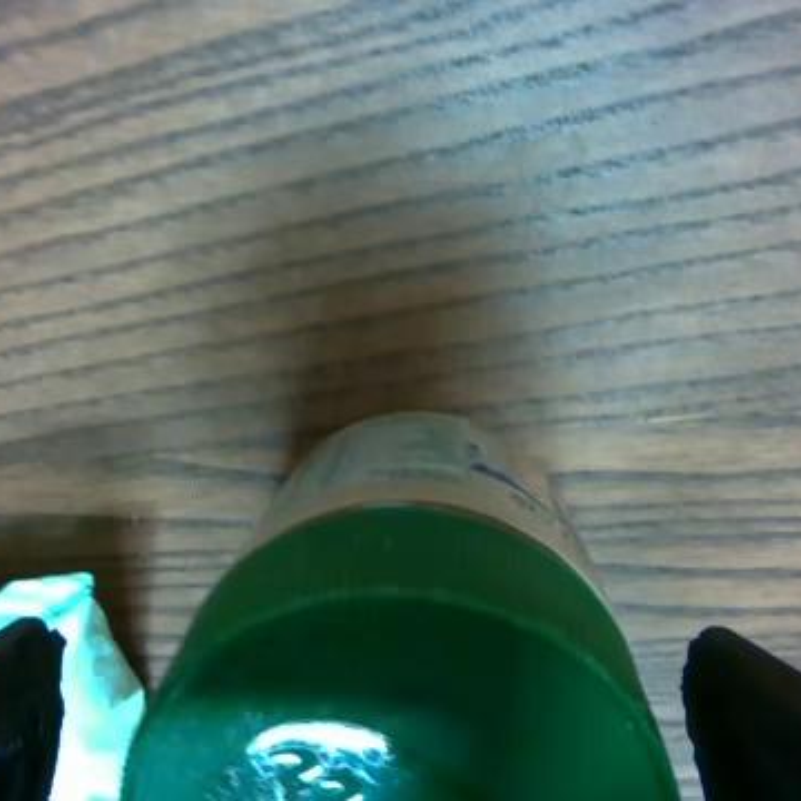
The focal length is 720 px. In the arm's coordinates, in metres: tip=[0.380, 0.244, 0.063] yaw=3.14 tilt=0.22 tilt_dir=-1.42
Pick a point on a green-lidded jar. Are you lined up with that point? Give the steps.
Green-lidded jar: at (406, 668)
Spot straight below the gripper: (403, 488)
Gap right in the image ≈ 0.003 m
Gap up in the image ≈ 0.014 m (measured parallel to the ground, though from here the point appears below the landing spot)
Image right, in the arm's axes = (cos(yaw), sin(yaw)) = (cos(3.14), sin(3.14)) = (-1.000, 0.002)
Image up, in the arm's axes = (-sin(yaw), cos(yaw)) = (-0.002, -1.000)
Move = gap right × image right + gap up × image up = 0.003 × (-1.000, 0.002) + 0.014 × (-0.002, -1.000) = (-0.003, -0.014) m
Target = tip + move = (0.380, 0.244) + (-0.003, -0.014) = (0.377, 0.230) m
Length of the move = √((-0.003)² + (-0.014)²) = 0.014 m
Lined up (within 0.02 m)? 0.014 < 0.02, so yes
